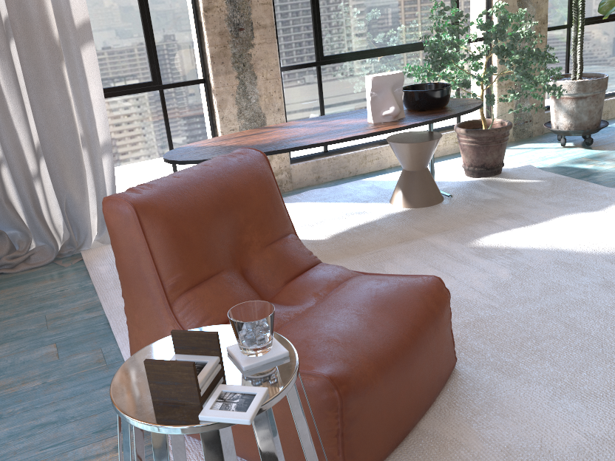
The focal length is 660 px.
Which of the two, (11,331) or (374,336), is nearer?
(374,336)

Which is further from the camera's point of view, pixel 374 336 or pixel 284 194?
pixel 284 194

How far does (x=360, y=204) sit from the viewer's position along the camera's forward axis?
409cm

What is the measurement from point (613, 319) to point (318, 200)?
2.15 metres

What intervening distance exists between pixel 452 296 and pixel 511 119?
2.88m

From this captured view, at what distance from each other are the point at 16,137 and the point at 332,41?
214 cm

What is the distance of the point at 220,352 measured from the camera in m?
1.22

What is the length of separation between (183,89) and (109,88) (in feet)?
1.49

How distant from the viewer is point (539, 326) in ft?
8.10

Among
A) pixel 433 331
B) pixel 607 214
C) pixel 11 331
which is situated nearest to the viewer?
pixel 433 331

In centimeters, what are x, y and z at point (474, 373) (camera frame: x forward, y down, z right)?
(221, 48, 56)

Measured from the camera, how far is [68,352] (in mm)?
2651

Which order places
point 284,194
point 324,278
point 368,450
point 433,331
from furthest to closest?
point 284,194
point 324,278
point 433,331
point 368,450

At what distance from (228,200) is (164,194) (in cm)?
23

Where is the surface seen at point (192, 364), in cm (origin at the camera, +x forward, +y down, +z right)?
(111, 23, -20)

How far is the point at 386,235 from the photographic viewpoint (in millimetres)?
3515

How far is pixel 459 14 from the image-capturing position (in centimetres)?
392

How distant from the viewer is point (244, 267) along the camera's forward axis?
86.0 inches

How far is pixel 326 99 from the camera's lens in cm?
458

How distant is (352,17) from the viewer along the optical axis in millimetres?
4504

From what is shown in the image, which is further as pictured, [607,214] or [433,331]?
[607,214]

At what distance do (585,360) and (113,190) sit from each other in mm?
2715

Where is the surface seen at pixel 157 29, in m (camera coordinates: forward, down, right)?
(3.99, -1.21, -0.91)
